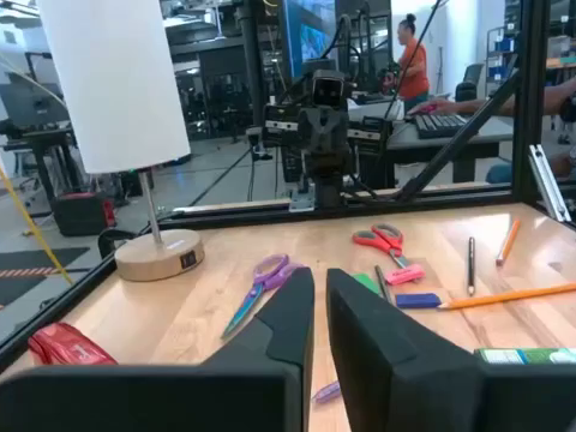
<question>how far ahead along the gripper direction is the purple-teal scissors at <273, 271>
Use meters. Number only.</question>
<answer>0.390</answer>
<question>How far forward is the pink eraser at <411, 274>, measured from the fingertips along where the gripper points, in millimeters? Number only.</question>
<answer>342</answer>
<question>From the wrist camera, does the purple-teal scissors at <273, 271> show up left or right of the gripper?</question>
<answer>left</answer>
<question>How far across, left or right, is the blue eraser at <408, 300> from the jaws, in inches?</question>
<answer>right: 5.0</answer>
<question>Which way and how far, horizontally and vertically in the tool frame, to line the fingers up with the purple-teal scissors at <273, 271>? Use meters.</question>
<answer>left: 0.028; down: 0.198</answer>
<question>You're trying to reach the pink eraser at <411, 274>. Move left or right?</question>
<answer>right</answer>
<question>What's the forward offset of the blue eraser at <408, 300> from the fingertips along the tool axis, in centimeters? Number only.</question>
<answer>28.5</answer>
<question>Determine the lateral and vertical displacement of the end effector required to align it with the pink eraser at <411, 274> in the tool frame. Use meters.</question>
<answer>right: 0.148; down: 0.176</answer>
